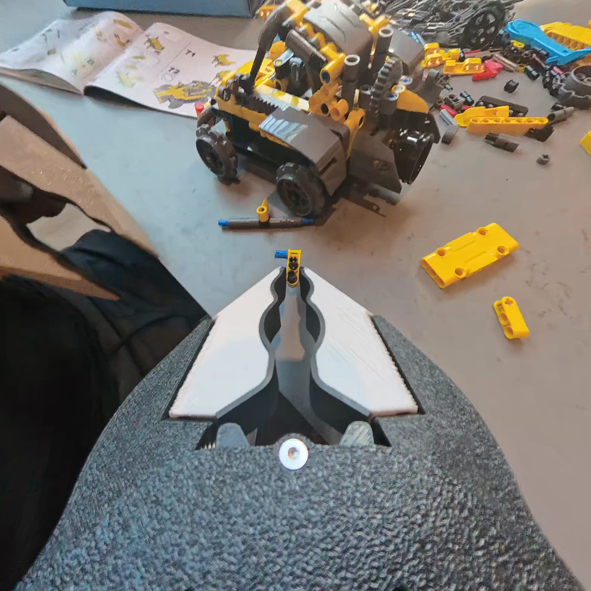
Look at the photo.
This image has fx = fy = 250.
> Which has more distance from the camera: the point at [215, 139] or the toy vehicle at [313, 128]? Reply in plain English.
The point at [215, 139], I'd say.
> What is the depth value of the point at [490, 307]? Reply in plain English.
Somewhere near 150 mm.
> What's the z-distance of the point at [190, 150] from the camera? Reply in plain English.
It's 235 mm away.
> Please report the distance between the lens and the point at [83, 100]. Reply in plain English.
Looks like 287 mm.
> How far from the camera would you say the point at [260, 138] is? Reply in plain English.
Somewhere near 191 mm.
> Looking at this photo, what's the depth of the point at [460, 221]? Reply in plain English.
It's roughly 176 mm from the lens.
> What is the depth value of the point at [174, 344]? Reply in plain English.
Looks like 278 mm.
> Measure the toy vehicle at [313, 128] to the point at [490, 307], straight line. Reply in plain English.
Around 149 mm.
